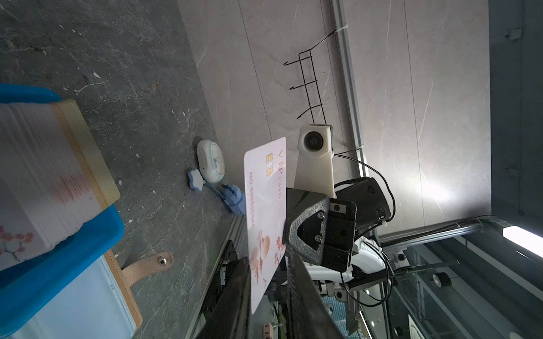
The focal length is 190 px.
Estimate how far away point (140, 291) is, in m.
0.233
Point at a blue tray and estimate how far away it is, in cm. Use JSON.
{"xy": [68, 256], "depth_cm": 15.3}
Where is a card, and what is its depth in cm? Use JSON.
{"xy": [264, 160], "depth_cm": 10.1}
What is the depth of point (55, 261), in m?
0.148
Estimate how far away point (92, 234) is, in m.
0.173
